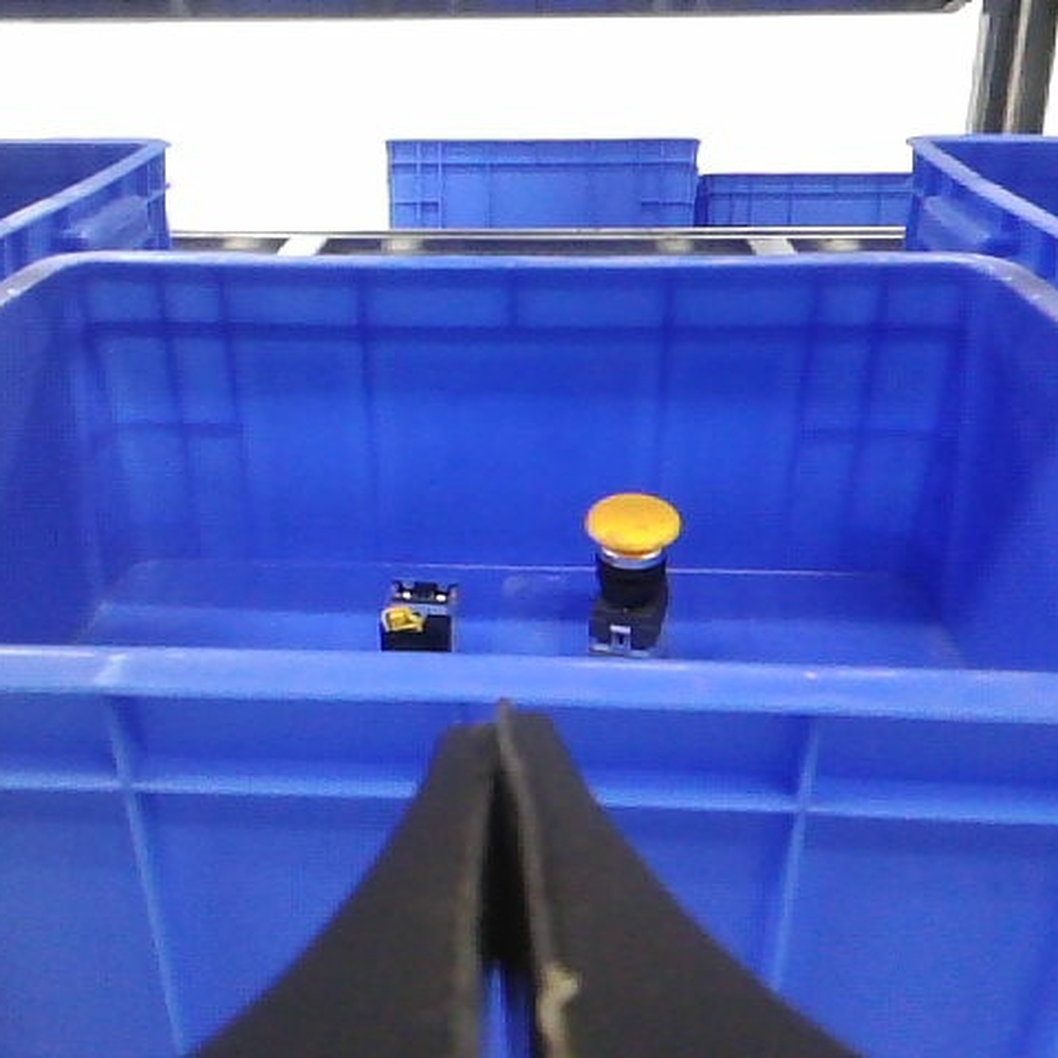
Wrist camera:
Q: Which half of a mirrored copy of this photo contains the part of the blue bin at (45, 203), right or left?
(a) left (b) right
A: b
Q: In a top-bottom mirrored copy of this photo, which side shows the blue bin at (45, 203), left or right?
(a) right (b) left
A: b
